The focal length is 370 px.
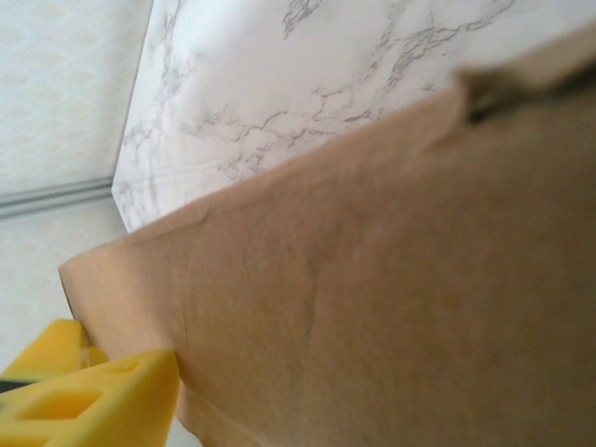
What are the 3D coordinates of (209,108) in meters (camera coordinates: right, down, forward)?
(-0.083, -0.111, 0.343)

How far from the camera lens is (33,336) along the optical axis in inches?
23.41

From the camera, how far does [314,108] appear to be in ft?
0.796

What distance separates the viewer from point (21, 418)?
60 millimetres

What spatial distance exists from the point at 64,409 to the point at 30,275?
2.278ft

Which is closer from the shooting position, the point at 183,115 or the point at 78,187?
the point at 183,115

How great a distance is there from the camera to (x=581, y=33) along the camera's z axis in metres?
0.132

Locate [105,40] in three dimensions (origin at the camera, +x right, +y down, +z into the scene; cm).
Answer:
(-22.4, -21.7, 42.4)

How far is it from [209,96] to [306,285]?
0.313 metres

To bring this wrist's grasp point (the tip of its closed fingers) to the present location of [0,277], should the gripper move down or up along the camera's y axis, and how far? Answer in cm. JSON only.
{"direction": "down", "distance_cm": 4.9}

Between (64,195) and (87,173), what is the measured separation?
0.199 feet

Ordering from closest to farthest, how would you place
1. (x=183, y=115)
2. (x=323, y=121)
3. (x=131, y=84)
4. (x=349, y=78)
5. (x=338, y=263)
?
(x=338, y=263) → (x=349, y=78) → (x=323, y=121) → (x=183, y=115) → (x=131, y=84)

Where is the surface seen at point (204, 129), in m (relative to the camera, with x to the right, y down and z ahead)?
(-0.092, -0.096, 0.362)

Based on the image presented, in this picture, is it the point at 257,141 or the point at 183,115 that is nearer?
the point at 257,141

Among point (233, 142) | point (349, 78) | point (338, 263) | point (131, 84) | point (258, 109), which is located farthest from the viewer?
point (131, 84)

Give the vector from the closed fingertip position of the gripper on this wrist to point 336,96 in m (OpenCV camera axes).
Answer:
(0.023, -0.116, 0.133)

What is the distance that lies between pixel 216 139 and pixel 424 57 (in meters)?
0.219

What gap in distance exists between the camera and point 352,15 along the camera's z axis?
20.2cm

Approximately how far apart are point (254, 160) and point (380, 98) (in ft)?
0.448

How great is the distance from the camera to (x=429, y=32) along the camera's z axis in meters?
0.173

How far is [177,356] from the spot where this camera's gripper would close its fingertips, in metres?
0.036

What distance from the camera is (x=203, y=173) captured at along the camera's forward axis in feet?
1.270

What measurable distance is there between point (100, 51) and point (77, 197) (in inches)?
13.89

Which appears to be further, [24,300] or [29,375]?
[24,300]

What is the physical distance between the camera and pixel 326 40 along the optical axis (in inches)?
8.68

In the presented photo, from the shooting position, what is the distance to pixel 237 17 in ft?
0.912

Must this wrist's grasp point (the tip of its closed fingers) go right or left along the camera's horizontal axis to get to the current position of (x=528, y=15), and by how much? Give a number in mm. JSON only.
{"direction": "right", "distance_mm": 90}
